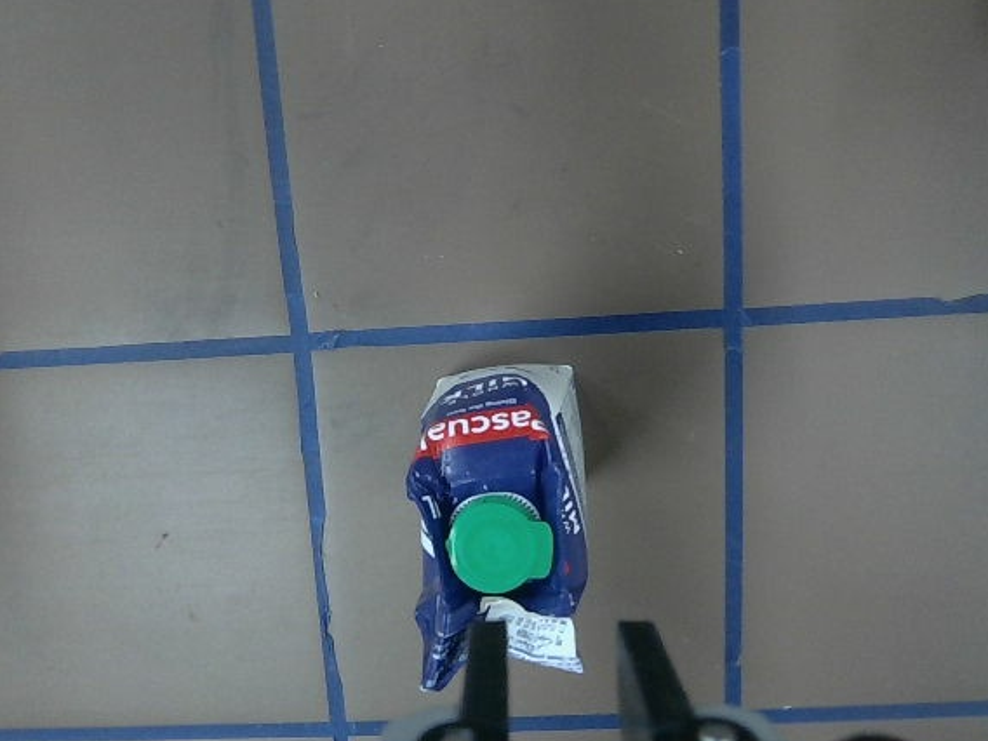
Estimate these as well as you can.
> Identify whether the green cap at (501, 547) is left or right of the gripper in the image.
For the green cap at (501, 547), it's left.
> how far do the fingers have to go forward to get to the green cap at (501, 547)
About 10.5 centimetres.
